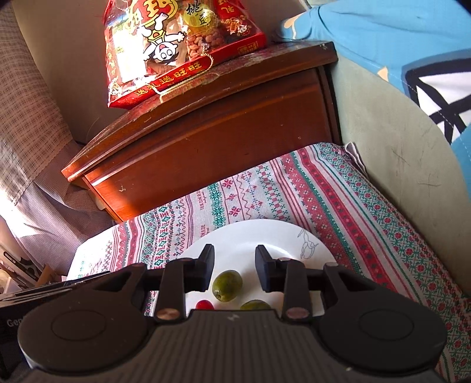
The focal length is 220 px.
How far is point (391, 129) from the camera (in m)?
0.172
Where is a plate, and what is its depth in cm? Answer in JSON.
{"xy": [265, 233], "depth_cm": 24.2}
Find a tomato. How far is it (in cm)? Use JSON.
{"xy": [205, 304], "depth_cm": 19.9}
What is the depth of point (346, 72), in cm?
21.5
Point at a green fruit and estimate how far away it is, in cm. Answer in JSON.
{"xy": [227, 286], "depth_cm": 19.4}
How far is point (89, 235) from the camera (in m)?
0.527
